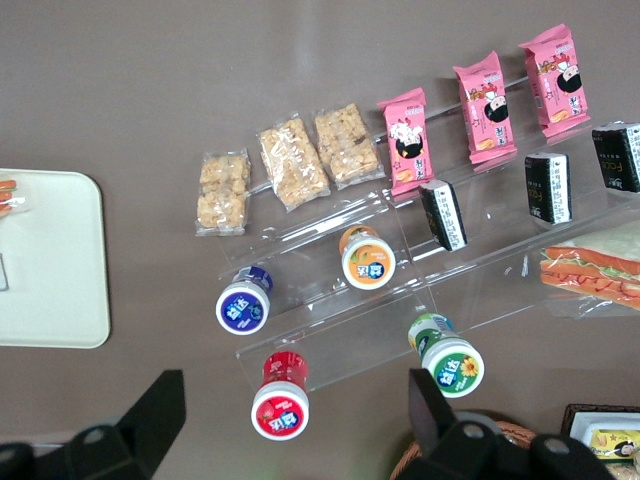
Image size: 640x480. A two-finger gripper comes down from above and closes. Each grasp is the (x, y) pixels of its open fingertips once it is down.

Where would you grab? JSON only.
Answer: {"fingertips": [[216, 287], [277, 314]]}

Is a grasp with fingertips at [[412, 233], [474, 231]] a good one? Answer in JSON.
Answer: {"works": true}

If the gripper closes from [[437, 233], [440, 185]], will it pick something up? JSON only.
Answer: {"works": false, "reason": "too_narrow"}

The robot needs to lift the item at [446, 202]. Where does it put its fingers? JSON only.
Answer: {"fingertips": [[419, 221], [461, 206]]}

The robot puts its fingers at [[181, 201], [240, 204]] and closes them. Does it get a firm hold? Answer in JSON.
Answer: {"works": false, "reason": "finger_hits_object"}

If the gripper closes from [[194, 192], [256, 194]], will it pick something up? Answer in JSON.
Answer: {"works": true}

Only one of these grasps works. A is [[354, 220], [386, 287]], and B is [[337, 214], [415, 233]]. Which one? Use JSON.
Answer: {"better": "A", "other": "slips"}

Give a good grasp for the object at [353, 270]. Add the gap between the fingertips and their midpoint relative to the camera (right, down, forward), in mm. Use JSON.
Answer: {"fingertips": [[335, 272], [396, 242]], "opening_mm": 75, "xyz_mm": [46, 18, 426]}

